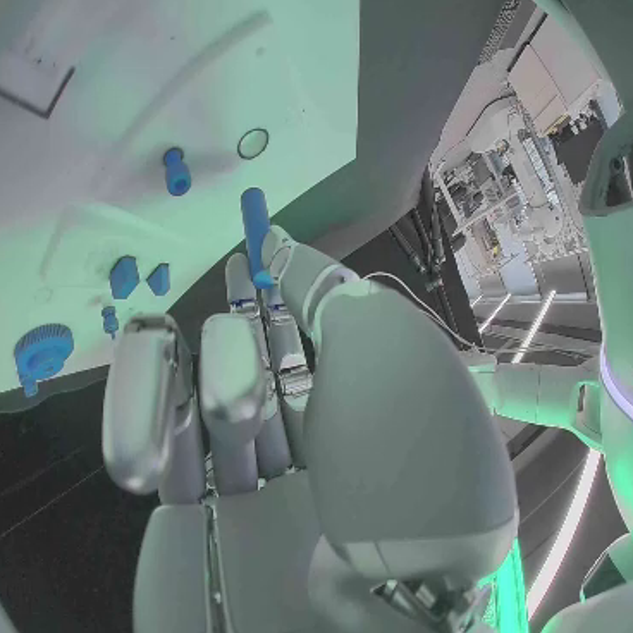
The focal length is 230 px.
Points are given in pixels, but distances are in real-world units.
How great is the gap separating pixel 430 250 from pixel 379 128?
1.671 feet

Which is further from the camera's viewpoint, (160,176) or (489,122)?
(489,122)

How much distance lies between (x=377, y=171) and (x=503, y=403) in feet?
1.304

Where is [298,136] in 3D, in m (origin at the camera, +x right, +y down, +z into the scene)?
(-0.015, -0.108, 0.156)

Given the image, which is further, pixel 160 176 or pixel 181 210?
pixel 181 210

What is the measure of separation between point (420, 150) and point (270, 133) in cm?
25.1

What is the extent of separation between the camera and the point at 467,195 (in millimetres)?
2727

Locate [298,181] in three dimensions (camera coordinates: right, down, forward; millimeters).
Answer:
(-18, -103, 210)

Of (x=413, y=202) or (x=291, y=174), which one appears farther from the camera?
(x=413, y=202)

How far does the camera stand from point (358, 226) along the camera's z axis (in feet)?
1.499

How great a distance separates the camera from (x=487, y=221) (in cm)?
278.7

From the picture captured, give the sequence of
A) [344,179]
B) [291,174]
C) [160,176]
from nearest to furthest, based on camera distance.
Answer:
[160,176] → [291,174] → [344,179]

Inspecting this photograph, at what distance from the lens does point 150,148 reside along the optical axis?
0.303ft

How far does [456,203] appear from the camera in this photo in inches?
107.43

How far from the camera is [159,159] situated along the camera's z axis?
101 millimetres

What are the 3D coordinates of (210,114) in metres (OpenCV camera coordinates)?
(-0.057, -0.085, 0.099)

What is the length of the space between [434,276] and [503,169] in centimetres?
313.0

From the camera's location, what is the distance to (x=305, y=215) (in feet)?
0.948

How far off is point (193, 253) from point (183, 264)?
0.014 metres

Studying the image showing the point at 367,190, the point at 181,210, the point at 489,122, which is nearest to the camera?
the point at 181,210

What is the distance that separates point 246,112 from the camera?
0.113 m

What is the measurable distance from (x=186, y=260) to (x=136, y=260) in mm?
58

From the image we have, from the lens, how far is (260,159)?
0.499 ft
